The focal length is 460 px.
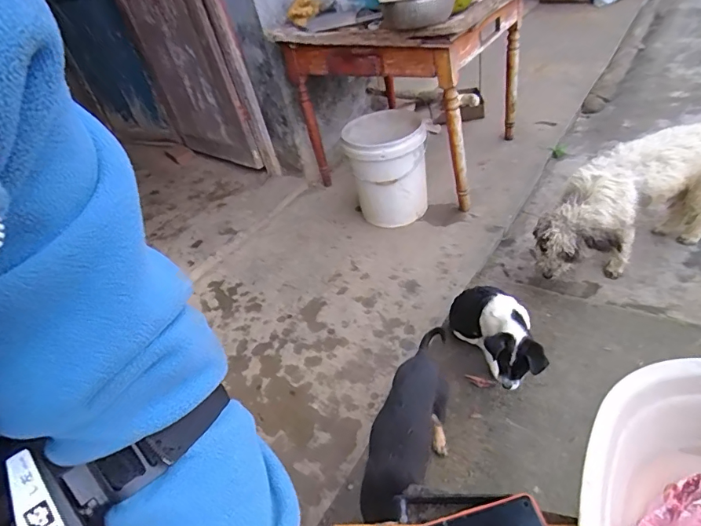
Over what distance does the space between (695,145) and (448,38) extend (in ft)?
2.59

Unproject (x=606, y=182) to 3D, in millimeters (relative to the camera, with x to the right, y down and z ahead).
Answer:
(740, -232, 1297)

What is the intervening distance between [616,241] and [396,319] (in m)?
0.67

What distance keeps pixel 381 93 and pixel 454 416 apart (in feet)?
6.18

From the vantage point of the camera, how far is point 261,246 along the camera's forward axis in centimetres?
196.4

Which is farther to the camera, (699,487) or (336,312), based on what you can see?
(336,312)

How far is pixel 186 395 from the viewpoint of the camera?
0.25 meters

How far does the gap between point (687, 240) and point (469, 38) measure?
101.9 centimetres

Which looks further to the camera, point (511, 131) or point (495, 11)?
point (511, 131)

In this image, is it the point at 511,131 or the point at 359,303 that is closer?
the point at 359,303

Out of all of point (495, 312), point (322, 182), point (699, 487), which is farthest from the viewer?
point (322, 182)

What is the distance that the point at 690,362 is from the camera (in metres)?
0.43

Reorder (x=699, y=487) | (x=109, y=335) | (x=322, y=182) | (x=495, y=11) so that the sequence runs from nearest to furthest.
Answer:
(x=109, y=335) → (x=699, y=487) → (x=495, y=11) → (x=322, y=182)

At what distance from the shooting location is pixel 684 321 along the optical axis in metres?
1.30

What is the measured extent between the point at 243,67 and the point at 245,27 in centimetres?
17.7

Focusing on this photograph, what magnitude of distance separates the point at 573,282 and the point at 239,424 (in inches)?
58.56

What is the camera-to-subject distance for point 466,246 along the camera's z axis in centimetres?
169.8

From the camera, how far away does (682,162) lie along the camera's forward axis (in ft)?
4.30

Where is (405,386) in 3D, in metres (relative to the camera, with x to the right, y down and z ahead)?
(0.113, 0.253, 0.929)

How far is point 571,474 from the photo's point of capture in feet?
3.29

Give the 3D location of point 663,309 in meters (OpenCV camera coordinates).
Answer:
(0.929, 0.139, 1.327)

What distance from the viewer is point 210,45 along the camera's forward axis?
202.1 centimetres

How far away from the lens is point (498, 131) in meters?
2.34
